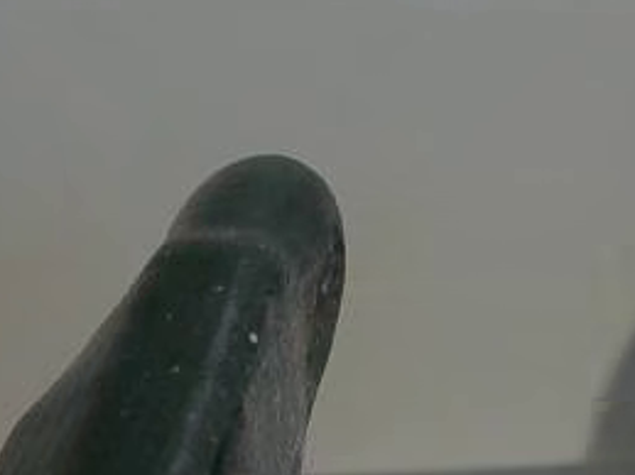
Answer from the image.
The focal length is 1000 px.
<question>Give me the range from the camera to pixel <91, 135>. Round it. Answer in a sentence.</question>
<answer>In this image, the depth of pixel <91, 135> is roughly 0.16 m.</answer>
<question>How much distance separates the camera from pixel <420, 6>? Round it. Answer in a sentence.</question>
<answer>In camera coordinates, pixel <420, 6> has a depth of 0.15 m.</answer>
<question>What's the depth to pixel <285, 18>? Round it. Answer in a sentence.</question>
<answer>The camera is separated from pixel <285, 18> by 0.15 m.</answer>
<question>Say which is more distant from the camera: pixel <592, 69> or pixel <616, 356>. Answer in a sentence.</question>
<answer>In this photo, of pixel <592, 69> and pixel <616, 356>, the more distant one is pixel <616, 356>.</answer>
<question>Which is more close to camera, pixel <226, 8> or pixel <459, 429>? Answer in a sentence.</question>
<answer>Of pixel <226, 8> and pixel <459, 429>, nearest the camera position is pixel <226, 8>.</answer>
